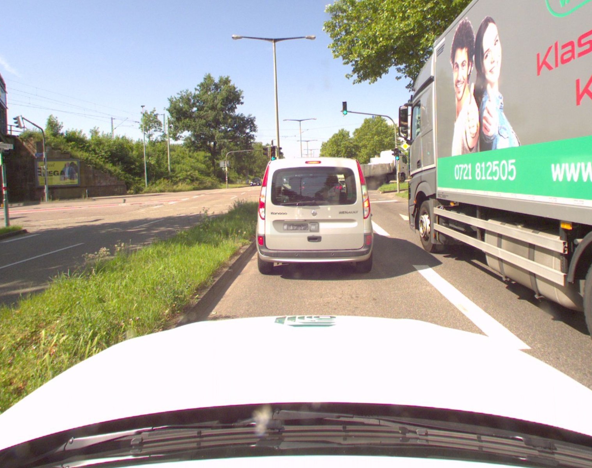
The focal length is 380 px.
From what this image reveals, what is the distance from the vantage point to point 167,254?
6241 millimetres

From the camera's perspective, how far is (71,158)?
39460 mm

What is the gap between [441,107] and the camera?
588 centimetres

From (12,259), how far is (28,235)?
5.46 m

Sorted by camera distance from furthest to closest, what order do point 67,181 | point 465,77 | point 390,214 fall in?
point 67,181
point 390,214
point 465,77

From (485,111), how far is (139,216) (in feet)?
55.5

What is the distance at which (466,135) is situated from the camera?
4.91 m

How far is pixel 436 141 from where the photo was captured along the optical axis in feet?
20.7

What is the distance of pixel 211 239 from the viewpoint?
7404 millimetres

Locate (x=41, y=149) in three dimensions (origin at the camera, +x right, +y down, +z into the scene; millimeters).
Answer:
(-26001, -8521, 37920)

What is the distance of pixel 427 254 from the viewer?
703 cm

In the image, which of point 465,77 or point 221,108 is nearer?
point 465,77

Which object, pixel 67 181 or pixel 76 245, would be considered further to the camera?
pixel 67 181

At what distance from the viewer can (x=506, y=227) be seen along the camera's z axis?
4.16 meters

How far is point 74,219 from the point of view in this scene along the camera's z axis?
1871 centimetres

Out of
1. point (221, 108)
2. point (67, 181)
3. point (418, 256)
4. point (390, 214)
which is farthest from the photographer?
point (221, 108)

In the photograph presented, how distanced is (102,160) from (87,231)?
114 ft

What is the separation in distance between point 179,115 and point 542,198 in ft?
237

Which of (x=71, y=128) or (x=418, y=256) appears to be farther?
(x=71, y=128)

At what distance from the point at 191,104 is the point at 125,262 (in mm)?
69248

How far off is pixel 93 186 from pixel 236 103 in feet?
120

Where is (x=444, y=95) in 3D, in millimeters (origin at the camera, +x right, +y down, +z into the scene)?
(2335, -2143, 5650)

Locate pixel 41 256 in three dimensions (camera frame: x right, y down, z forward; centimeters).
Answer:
(-566, 46, 865)
